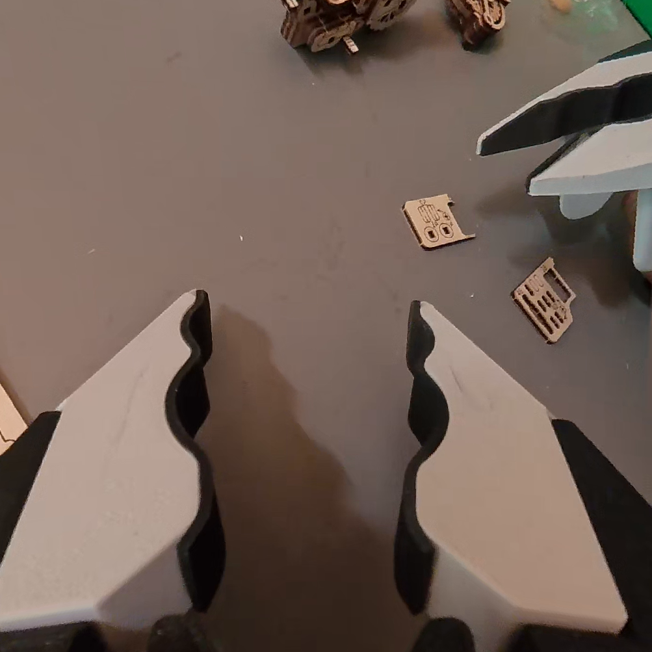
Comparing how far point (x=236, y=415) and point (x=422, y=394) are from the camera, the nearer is point (x=422, y=394).
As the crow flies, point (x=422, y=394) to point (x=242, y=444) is 3 inches.
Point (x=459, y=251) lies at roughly 9 inches from the camera.
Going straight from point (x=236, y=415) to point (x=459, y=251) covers 5 inches.
